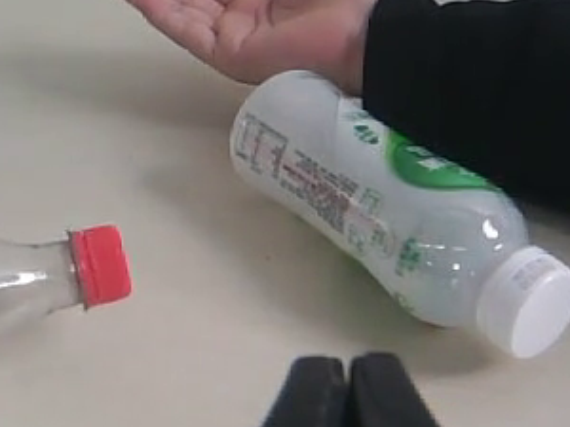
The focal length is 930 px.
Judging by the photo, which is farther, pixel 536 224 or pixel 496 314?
pixel 536 224

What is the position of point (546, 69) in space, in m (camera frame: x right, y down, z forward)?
(0.112, -0.062, 0.395)

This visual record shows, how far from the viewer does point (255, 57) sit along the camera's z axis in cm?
46.1

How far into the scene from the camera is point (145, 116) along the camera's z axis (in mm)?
549

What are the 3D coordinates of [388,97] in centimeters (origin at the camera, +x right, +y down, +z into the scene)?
(4.7, -5.2, 42.0)

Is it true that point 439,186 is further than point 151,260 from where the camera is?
No

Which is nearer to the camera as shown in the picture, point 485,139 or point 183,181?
point 485,139

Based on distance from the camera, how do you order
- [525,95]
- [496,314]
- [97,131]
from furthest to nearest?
[97,131] → [525,95] → [496,314]

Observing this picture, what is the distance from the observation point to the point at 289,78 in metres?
0.433

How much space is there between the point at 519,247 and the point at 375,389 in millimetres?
261

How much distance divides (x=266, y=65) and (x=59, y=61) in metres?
0.198

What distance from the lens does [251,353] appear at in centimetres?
39.4

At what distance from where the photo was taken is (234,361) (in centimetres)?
39.1

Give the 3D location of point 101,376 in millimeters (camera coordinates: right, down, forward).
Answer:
(-73, 65, 385)

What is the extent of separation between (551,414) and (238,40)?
231 mm

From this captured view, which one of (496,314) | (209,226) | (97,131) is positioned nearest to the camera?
(496,314)

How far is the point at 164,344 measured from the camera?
399 millimetres

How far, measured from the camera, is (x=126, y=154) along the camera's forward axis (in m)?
0.515

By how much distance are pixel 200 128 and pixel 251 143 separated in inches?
4.69

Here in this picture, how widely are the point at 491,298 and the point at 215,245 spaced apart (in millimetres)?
151

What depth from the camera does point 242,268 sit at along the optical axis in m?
0.437

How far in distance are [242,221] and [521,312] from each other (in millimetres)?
168

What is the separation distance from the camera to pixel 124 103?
561mm
